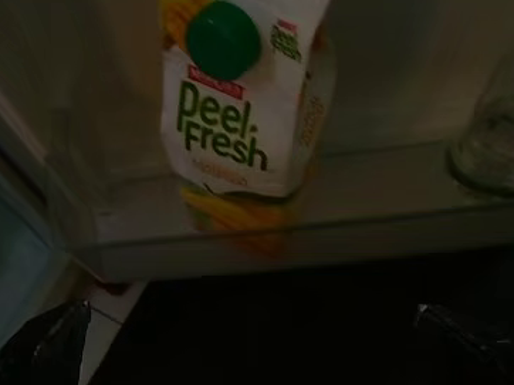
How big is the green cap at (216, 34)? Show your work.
Real size ≈ 2.5 cm
Edge pixels: (196, 14), (249, 68)
Size in pixels = sqrt((249 - 196)^2 + (68 - 14)^2) = 76 px
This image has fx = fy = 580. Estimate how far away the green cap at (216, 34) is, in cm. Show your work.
Depth = focal length * real size / size in pixels = 580 * 2.5 / 76 = 19.1 cm
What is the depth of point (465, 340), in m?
0.089
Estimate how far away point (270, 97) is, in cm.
20.9
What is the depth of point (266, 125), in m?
0.222
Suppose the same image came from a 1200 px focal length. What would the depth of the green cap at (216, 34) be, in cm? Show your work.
Depth = focal length * real size / size in pixels = 1200 * 2.5 / 76 = 39.5 cm
